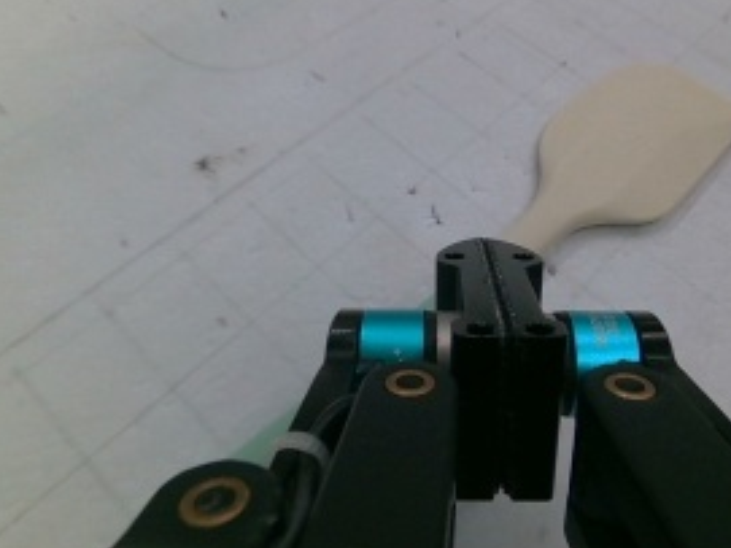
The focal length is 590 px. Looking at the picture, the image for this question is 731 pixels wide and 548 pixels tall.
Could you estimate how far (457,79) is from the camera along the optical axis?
168mm

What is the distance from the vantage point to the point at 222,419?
12.1cm

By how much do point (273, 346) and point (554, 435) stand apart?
7.0 cm

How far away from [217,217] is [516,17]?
11.4 centimetres

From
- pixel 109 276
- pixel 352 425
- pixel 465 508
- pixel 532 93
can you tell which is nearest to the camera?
pixel 352 425

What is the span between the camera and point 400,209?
146 millimetres

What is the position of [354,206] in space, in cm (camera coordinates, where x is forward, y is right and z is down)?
(14.7, -0.2, -1.7)

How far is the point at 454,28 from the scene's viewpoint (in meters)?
0.179

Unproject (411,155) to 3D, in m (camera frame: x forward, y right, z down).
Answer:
(0.154, 0.012, -0.031)

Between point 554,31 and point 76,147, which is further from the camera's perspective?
point 554,31

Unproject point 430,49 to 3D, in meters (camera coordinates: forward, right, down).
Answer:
(0.174, 0.020, -0.068)

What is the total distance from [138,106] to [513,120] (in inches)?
4.02

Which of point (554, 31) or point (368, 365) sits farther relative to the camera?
point (554, 31)

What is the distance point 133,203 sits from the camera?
0.147 metres

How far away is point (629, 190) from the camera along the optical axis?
0.148 metres

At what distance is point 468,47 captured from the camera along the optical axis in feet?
0.574

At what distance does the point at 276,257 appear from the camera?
0.458 ft

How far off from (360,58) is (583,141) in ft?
0.228

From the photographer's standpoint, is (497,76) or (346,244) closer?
(346,244)

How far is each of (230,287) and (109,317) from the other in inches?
1.02

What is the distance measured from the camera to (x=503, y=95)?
165mm

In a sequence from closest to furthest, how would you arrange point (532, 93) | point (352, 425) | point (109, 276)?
point (352, 425) < point (109, 276) < point (532, 93)

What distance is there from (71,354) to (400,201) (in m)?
0.080
